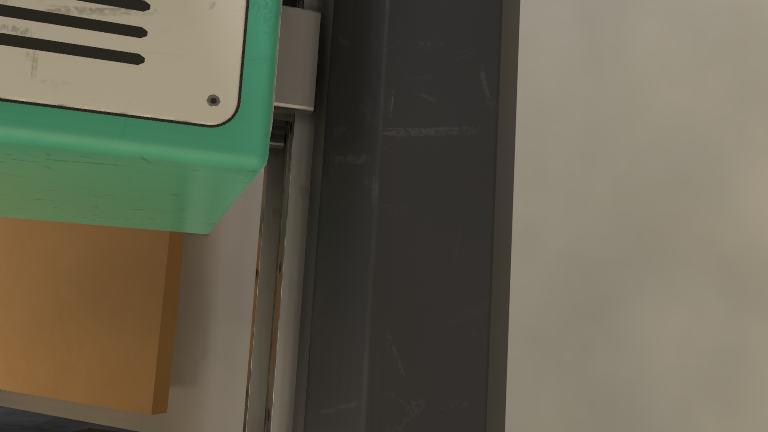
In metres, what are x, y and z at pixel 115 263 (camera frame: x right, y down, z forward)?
(-0.664, 0.117, 1.762)

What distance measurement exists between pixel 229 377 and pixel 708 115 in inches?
49.68

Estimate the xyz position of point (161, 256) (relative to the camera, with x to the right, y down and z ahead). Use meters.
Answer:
(-0.529, 0.096, 1.694)

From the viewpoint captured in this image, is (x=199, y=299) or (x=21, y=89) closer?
(x=21, y=89)

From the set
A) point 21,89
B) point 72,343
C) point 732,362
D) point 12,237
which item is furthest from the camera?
point 12,237

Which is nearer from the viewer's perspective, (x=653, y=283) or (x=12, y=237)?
(x=653, y=283)

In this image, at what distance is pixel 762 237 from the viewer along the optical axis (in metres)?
1.301

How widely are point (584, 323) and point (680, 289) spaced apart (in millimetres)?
193

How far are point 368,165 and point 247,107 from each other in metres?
0.067

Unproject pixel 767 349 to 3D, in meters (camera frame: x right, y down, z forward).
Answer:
(0.684, 0.238, 1.272)

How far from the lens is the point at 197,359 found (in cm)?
186.8

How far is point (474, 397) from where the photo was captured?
0.882ft

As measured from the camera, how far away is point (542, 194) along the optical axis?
4.930 feet

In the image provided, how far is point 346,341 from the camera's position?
0.862 ft

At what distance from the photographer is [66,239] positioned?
1.857m

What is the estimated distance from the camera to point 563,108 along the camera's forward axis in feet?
4.948

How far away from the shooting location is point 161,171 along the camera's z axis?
0.750 feet

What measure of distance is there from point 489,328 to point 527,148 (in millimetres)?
1300

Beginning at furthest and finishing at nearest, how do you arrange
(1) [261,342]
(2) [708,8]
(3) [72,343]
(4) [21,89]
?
(3) [72,343] → (2) [708,8] → (1) [261,342] → (4) [21,89]

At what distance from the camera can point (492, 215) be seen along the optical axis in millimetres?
279

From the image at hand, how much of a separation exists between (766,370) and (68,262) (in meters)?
1.609

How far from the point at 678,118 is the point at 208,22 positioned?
53.17 inches

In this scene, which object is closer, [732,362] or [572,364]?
[732,362]
